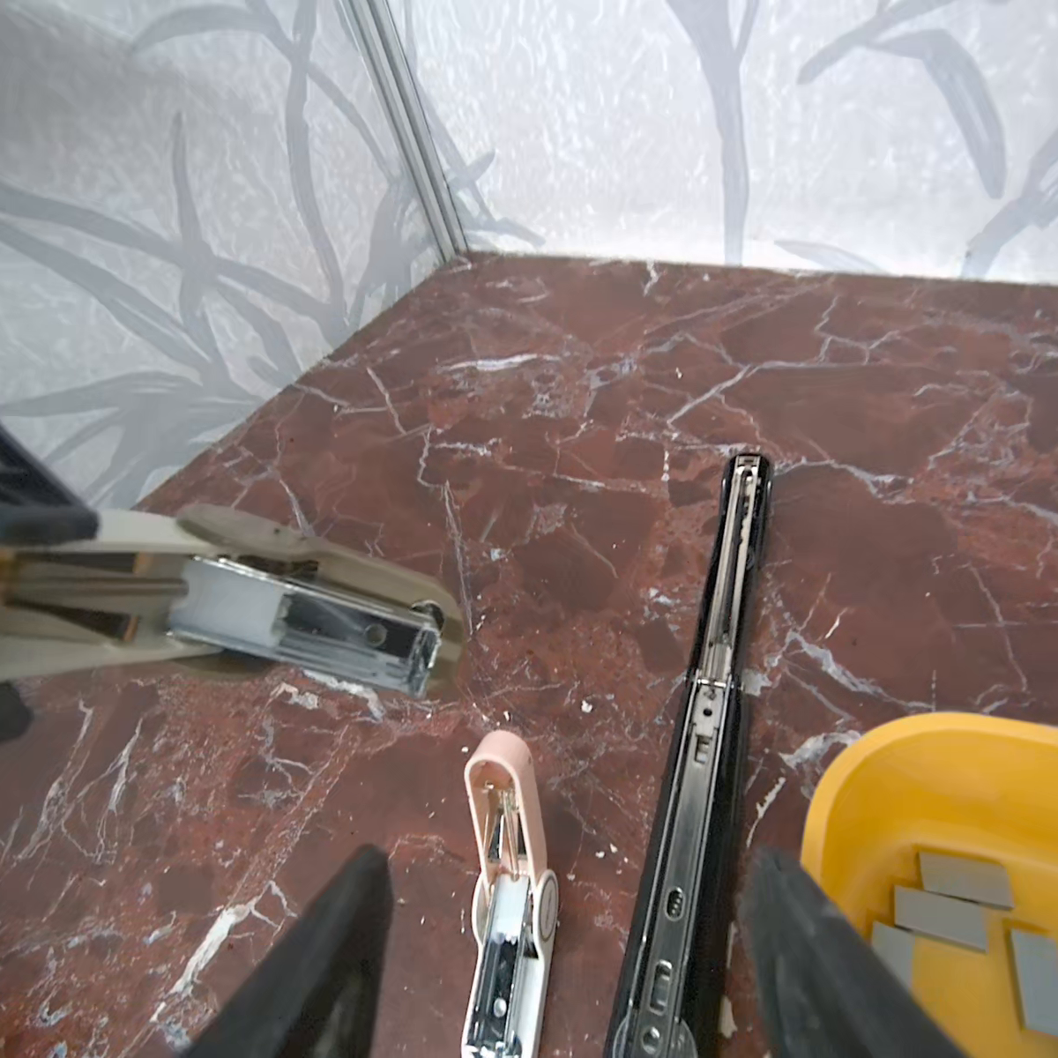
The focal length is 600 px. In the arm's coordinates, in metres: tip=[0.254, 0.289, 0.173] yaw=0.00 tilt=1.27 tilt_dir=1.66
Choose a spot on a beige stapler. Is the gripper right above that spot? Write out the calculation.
Beige stapler: at (104, 596)
Going straight down, the gripper lands at: (672, 1023)
Offset right in the picture ≈ -0.065 m
Offset up in the picture ≈ 0.032 m
Picture right, in the arm's axes = (cos(yaw), sin(yaw)) = (cos(0.00), sin(0.00)) = (1.000, 0.000)
Picture up, in the arm's axes = (-sin(yaw), cos(yaw)) = (0.000, 1.000)
Move = offset right · picture right + offset up · picture up = -0.065 · (1.000, 0.000) + 0.032 · (0.000, 1.000) = (-0.065, 0.032) m
Target = tip + move = (0.254, 0.289) + (-0.065, 0.032) = (0.189, 0.321) m
Length of the move = √((-0.065)² + 0.032²) = 0.072 m
Lined up (within 0.02 m)? 0.072 ≥ 0.02, so no
